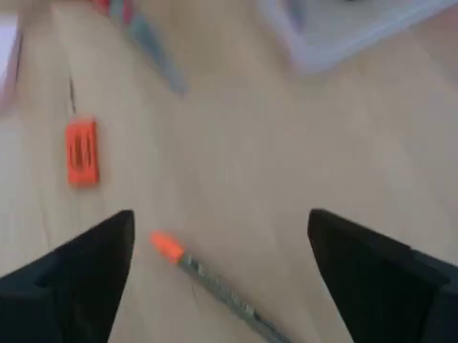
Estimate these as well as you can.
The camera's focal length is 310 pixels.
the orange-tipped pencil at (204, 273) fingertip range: 9.6 cm
